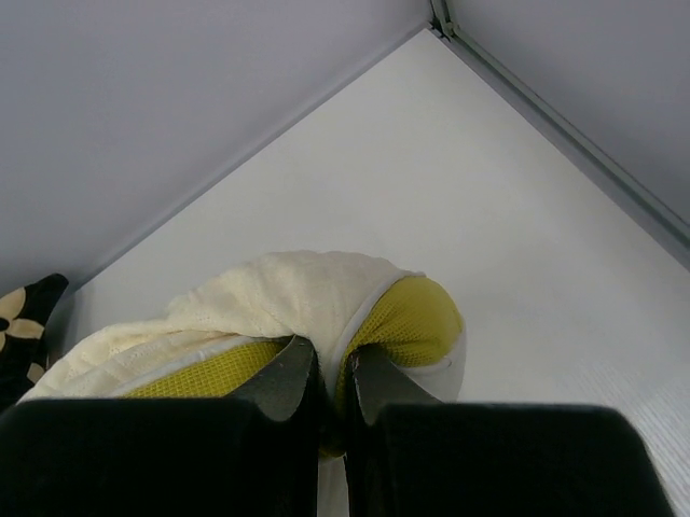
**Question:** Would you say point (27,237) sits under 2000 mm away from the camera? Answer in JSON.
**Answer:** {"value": true}

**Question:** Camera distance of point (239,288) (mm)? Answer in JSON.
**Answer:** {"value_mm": 141}

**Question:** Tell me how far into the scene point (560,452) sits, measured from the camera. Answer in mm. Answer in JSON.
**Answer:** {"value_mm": 32}

